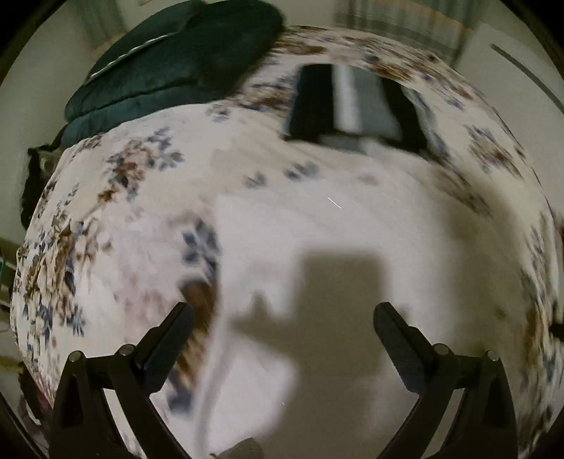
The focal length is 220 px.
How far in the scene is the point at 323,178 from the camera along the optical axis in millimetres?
296

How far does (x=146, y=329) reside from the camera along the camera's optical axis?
0.213 m

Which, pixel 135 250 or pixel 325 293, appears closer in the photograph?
pixel 325 293

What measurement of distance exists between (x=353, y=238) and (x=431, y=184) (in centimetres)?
18.9

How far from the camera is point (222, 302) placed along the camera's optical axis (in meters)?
0.226

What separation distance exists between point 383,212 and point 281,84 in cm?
38.4

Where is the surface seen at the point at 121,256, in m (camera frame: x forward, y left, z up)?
(0.256, 0.246, -0.027)

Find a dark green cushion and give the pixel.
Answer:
[176,64]

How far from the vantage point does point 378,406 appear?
0.553 feet

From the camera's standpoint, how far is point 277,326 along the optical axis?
0.216 meters

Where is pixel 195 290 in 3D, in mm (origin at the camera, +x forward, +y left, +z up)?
(235, 106, -61)

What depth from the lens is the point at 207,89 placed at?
14.78 inches

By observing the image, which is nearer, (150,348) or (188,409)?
(150,348)

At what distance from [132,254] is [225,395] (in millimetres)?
229

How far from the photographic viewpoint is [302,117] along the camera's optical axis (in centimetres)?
32.1

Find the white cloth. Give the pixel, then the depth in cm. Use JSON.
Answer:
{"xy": [352, 247], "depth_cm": 25.0}

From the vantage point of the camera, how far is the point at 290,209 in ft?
0.894

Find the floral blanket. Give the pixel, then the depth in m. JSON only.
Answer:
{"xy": [116, 226], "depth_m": 0.278}

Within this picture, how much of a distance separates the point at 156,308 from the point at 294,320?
0.171 metres

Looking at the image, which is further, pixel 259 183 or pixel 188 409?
pixel 259 183
